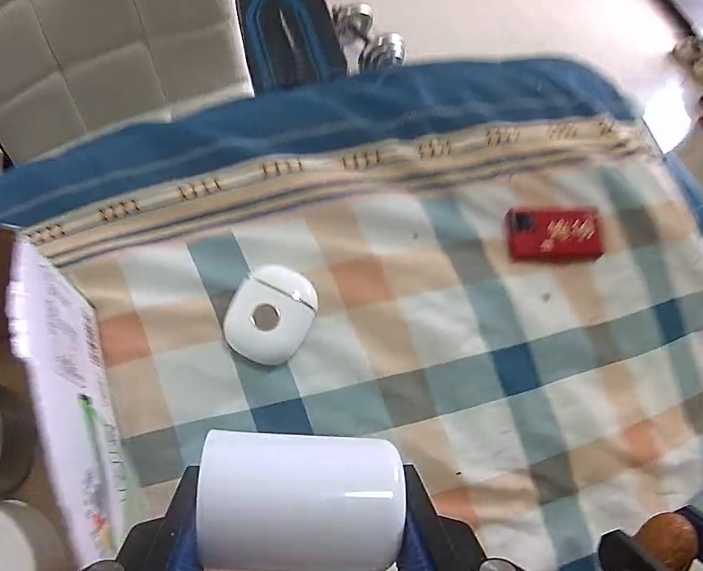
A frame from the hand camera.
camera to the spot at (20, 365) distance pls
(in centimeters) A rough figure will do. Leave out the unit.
25
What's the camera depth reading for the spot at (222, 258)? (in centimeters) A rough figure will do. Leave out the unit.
30
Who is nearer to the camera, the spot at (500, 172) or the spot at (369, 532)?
spot at (369, 532)
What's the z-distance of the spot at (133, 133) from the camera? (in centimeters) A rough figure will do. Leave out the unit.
32
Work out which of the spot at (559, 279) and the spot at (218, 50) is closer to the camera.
spot at (559, 279)
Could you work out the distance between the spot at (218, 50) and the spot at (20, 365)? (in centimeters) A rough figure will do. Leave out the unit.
56
